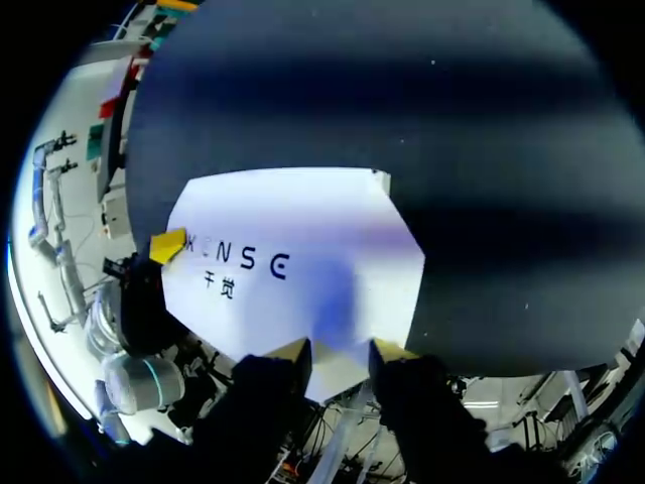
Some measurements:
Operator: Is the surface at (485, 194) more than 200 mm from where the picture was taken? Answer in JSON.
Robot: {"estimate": false}
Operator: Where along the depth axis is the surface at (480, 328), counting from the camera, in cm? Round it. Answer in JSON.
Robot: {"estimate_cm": 16}
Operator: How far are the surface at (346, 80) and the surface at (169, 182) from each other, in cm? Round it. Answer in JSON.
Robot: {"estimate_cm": 31}
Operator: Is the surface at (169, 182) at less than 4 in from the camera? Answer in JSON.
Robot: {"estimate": false}
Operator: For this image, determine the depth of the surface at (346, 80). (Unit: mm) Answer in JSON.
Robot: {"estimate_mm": 126}
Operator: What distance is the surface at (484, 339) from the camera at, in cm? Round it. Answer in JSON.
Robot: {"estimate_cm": 16}
